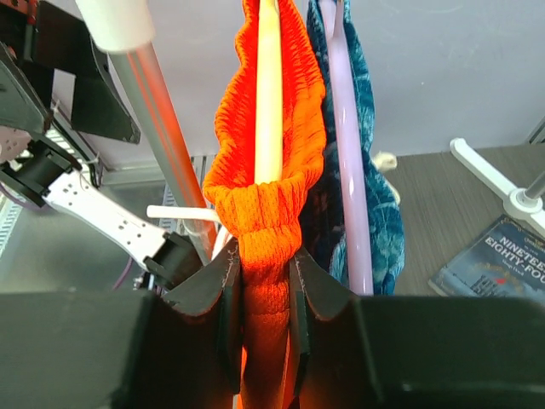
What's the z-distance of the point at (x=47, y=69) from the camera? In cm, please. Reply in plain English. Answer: As far as I can tell, the point at (x=47, y=69) is 29.4 centimetres from the camera.
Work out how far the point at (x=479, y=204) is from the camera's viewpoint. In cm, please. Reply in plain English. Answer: The point at (x=479, y=204) lies at roughly 65.9 centimetres from the camera.
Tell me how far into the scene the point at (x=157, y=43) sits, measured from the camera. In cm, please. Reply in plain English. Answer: The range from the camera to the point at (x=157, y=43) is 56.5 centimetres.
